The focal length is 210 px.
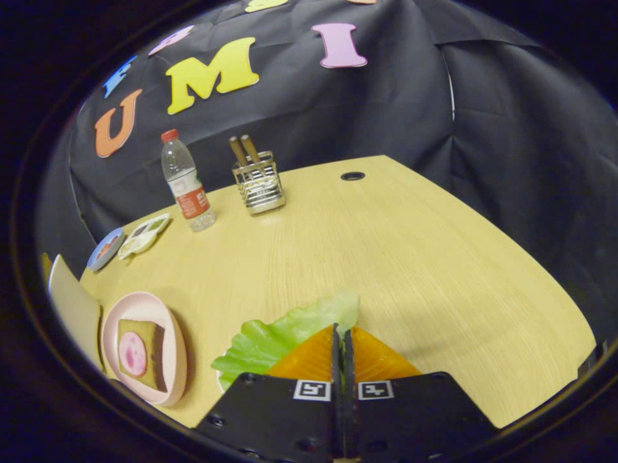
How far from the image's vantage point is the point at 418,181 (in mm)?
389

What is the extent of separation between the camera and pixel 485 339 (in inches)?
4.03

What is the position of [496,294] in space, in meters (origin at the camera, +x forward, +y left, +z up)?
(0.133, -0.183, -0.075)

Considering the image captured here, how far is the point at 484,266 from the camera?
0.168 meters

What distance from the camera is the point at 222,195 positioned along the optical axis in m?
0.559

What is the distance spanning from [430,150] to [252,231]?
71.5cm

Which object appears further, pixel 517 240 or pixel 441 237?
pixel 517 240

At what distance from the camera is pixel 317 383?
0.061 m

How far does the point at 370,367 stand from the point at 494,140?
0.733 metres

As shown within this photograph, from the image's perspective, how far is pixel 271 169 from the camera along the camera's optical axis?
0.365 metres

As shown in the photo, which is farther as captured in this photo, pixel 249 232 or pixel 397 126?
pixel 397 126

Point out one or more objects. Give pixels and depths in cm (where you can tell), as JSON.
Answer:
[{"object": "round pink ham slice", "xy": [132, 353]}, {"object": "light green lettuce leaf", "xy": [282, 334]}, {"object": "wooden table", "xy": [420, 270], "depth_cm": 19.9}, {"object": "small plate", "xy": [105, 250]}, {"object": "beige panel", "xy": [69, 302]}, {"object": "pale packet", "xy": [145, 235]}]

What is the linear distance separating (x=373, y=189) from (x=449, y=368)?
0.369 m

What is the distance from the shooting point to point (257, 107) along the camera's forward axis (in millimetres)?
566

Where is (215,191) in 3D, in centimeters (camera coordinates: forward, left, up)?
(60.3, 30.1, 14.2)

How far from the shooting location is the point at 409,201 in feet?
1.066

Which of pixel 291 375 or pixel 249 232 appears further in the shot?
pixel 249 232

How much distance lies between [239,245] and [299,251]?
110mm
